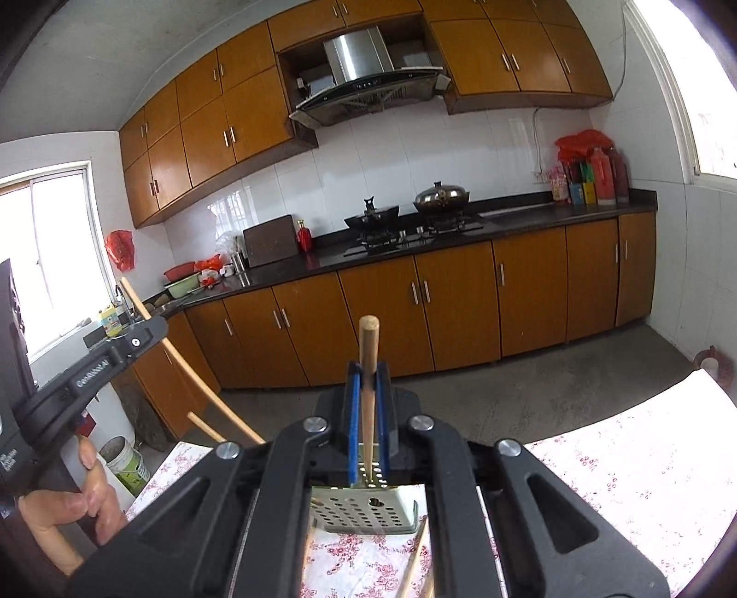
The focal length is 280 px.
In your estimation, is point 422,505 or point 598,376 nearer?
point 422,505

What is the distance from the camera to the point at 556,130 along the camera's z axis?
4.384 ft

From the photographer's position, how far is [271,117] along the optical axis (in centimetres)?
128.4

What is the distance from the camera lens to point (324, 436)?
7.6 cm

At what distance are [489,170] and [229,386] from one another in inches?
90.48

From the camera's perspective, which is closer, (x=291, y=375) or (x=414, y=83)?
(x=414, y=83)

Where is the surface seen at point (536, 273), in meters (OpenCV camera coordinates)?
(0.823, -0.133, 1.201)

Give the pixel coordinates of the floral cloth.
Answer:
(622,464)

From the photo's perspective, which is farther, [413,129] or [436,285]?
[413,129]

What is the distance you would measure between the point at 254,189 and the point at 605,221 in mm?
2223

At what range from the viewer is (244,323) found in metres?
1.554

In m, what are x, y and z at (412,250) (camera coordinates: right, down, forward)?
(0.204, -0.230, 1.268)

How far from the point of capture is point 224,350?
1671 mm

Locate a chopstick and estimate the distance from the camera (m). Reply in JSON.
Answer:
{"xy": [368, 349], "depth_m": 0.108}

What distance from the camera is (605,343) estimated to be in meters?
1.217

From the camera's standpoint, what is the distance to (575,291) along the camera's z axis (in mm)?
1194

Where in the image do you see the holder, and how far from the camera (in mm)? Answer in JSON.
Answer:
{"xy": [366, 508], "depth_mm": 248}

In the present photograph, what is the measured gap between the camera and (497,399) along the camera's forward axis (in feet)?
3.967

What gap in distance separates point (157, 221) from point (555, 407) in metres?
3.041

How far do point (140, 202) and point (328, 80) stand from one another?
168.3 centimetres
